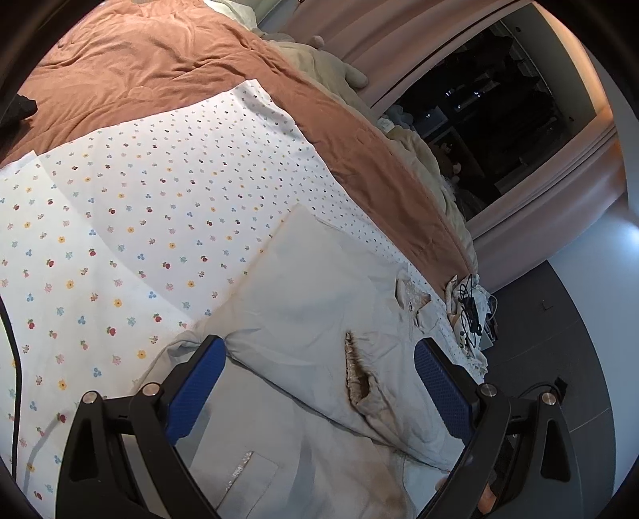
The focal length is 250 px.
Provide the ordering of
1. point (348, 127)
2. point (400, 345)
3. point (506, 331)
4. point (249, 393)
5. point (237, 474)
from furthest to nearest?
point (506, 331) > point (348, 127) > point (400, 345) > point (249, 393) > point (237, 474)

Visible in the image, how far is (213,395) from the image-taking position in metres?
0.158

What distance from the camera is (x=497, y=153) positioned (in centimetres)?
144.1

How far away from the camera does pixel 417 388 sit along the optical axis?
0.362 metres

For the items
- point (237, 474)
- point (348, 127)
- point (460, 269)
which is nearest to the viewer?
point (237, 474)

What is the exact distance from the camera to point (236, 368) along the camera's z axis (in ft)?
0.607

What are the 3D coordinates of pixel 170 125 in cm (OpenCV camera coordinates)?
(-22.9, -22.7, 28.2)

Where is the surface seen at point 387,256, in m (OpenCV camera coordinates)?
(0.165, -0.034, 0.565)

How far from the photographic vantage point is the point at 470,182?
5.595 ft

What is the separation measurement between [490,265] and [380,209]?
1.390m

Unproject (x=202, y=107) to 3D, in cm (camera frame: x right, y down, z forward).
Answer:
(-21.8, -30.7, 35.1)

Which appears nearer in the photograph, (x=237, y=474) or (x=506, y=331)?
(x=237, y=474)

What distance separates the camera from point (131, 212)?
187 mm

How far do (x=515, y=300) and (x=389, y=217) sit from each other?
162.0 cm

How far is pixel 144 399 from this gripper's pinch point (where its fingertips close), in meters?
0.093

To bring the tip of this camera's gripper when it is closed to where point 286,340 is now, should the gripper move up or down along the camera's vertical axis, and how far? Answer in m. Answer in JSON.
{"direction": "down", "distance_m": 0.033}

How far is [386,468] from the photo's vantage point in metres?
0.222

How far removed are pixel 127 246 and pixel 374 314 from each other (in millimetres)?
345

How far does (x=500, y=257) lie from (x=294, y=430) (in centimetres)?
183.4

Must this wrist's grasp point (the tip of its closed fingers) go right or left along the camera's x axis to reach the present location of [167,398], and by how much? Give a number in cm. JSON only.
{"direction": "left", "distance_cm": 4.9}

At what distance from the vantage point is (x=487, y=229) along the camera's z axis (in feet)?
4.238

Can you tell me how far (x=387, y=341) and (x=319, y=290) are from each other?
0.489 ft

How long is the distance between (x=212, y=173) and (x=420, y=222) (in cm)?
58.5

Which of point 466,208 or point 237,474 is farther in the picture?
point 466,208

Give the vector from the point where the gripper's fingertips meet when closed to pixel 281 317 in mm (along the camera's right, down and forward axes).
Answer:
(-36, 13, 111)

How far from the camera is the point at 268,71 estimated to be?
1.454ft

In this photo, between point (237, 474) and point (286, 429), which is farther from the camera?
point (286, 429)
